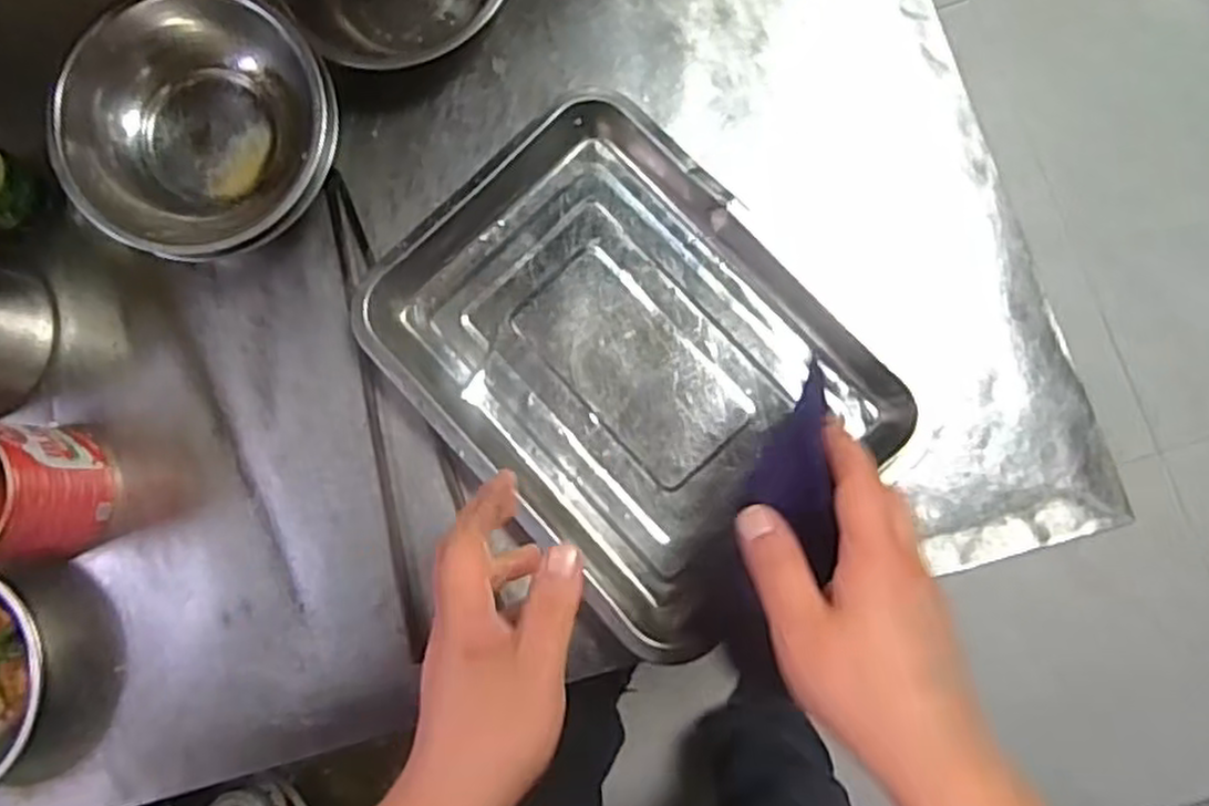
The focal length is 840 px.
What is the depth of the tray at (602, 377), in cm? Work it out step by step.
Opposite edges: (370, 268), (711, 643)
True span ≈ 35.5 cm
Span in pixels = √((711 - 370)² + (643 - 268)²) = 507 px
Depth = focal length · true span / span in pixels = 840 · 35.5 / 507 = 58.8 cm
